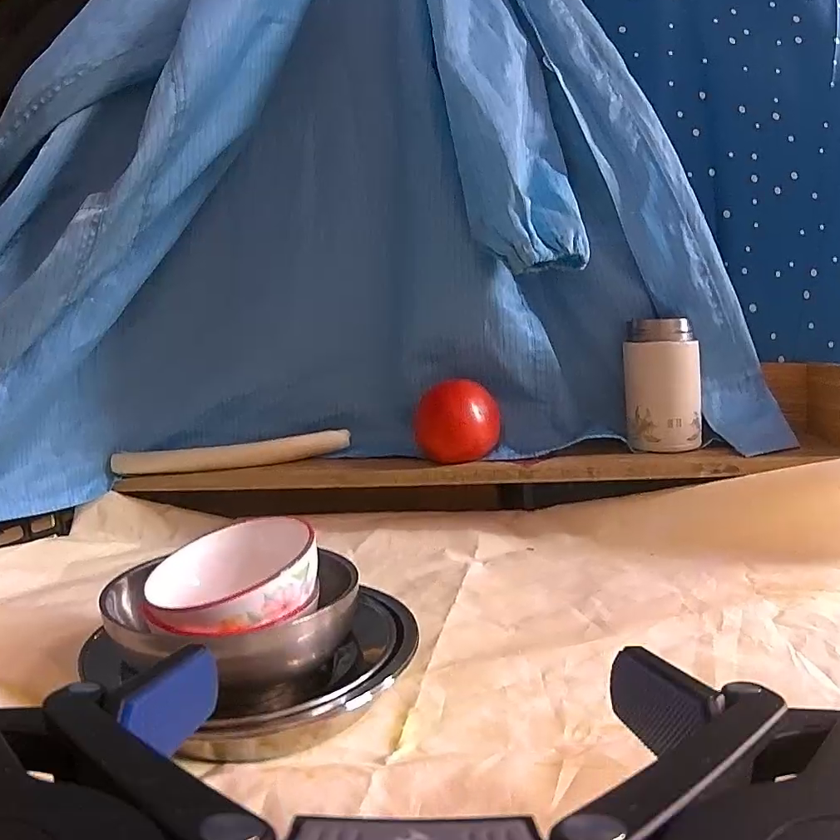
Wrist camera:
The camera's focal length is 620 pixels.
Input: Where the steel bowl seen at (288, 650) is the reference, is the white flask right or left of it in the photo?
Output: Right
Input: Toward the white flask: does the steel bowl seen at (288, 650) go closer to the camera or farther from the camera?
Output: Farther
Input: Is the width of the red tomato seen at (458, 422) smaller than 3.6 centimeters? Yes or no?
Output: No
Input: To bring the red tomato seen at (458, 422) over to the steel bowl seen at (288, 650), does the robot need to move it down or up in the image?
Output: Down
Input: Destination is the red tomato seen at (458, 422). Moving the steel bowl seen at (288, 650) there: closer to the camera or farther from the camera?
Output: Farther
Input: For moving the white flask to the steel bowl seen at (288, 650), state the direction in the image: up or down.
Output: Down
